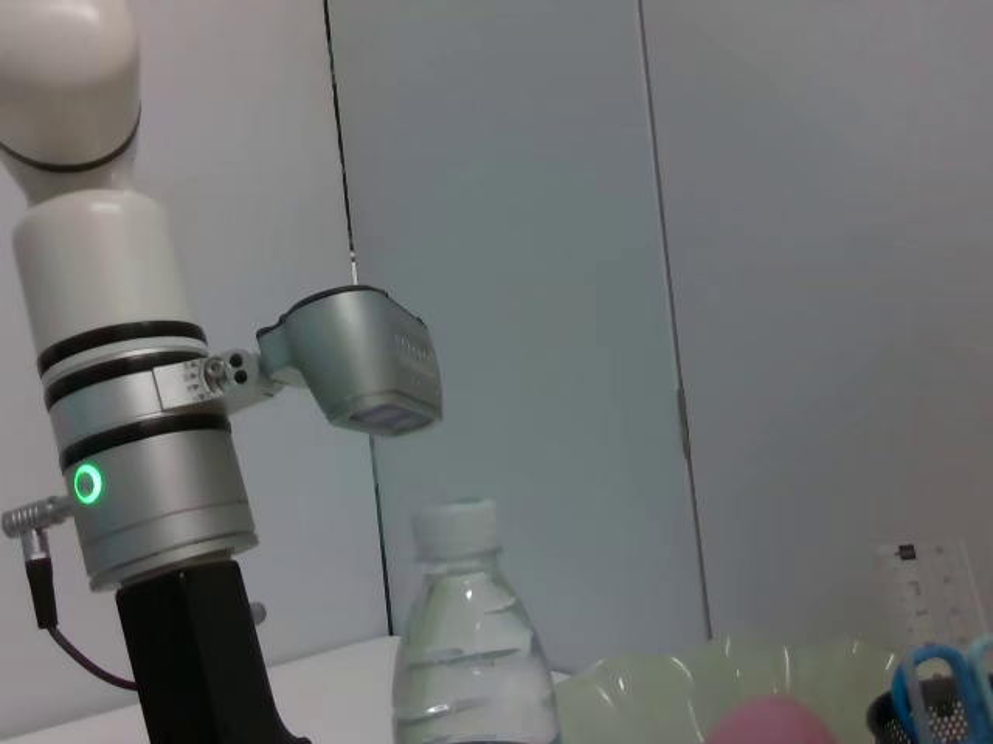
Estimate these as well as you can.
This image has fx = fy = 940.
The white cap — depth?
Approx. 0.330 m.

I'd like the real length of the white cap, please.
Approx. 0.029 m.

Tell me how far into the scene the ruler sits, measured from the camera.
Approx. 0.312 m.

Give me the width of the white cap, please.
Approx. 0.019 m.

Depth estimate for the bottle, please.
Approx. 0.323 m.

